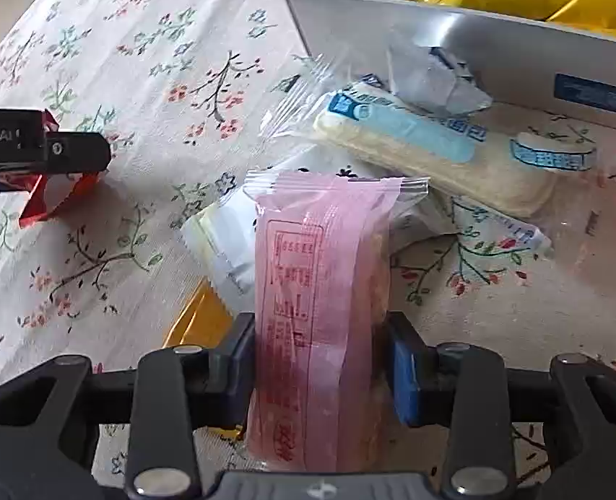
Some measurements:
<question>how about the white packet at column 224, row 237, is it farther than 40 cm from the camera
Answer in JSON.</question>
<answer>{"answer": false}</answer>
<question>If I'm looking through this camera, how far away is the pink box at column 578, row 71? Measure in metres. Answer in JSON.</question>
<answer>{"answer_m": 0.162}</answer>
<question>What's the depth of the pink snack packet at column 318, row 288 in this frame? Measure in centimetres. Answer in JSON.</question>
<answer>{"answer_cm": 11.5}</answer>
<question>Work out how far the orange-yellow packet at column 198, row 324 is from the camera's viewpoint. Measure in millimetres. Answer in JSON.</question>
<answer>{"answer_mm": 187}</answer>
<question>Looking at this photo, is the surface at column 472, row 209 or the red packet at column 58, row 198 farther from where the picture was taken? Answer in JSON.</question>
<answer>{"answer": "red packet at column 58, row 198"}</answer>
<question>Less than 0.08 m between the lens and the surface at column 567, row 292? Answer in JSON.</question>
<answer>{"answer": false}</answer>
